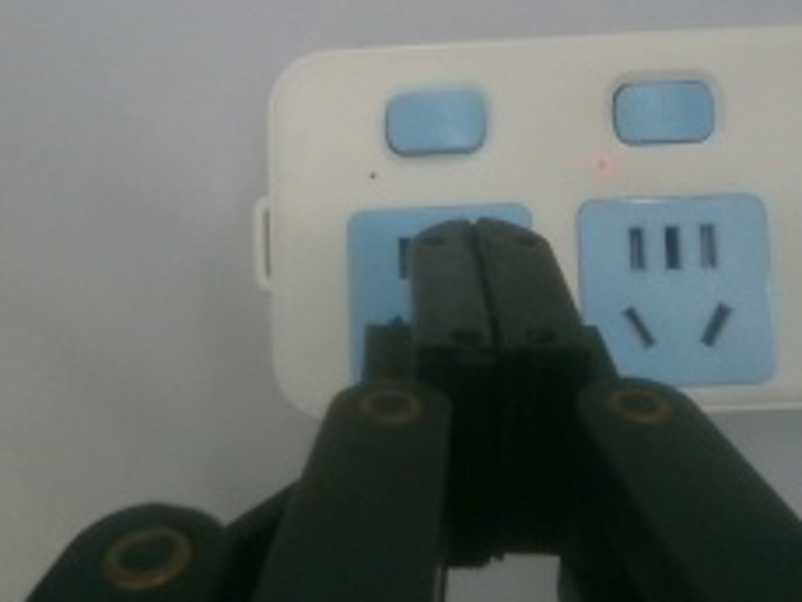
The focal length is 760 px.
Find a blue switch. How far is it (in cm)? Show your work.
Location: (436, 117)
Endpoints: (386, 125), (484, 119)
Size in pixels = sqrt((484 - 386)^2 + (125 - 119)^2) = 98 px
Actual size: about 1.8 cm
Distance = focal length * actual size / size in pixels = 760 * 1.8 / 98 = 14.0 cm
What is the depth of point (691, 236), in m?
0.138
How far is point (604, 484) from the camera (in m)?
0.067
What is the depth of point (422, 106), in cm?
14.4
